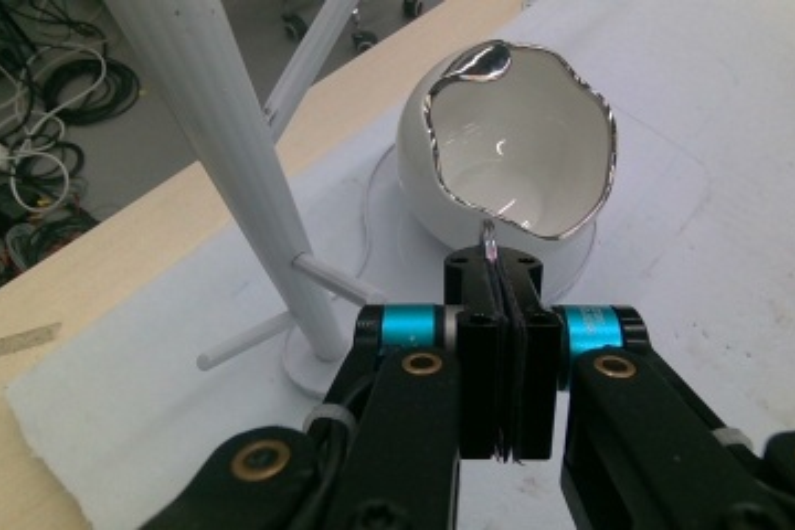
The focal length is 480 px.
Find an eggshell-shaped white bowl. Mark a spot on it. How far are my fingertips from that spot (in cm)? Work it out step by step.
Where the fingertips would meet: at (482, 296), depth: about 11.4 cm
Eggshell-shaped white bowl: at (520, 144), depth: about 33.7 cm
Ahead = object depth - fingertip depth = 33.7 - 11.4 = 22.3 cm
Right of the fingertips: about 4.5 cm
Down from the fingertips: about -9.2 cm
Distance = sqrt(ahead^2 + right^2 + down^2) = sqrt(22.3^2 + 4.5^2 + (-9.2)^2) = 24.5 cm
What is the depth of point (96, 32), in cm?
133.6
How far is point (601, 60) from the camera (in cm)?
44.8
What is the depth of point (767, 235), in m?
0.370
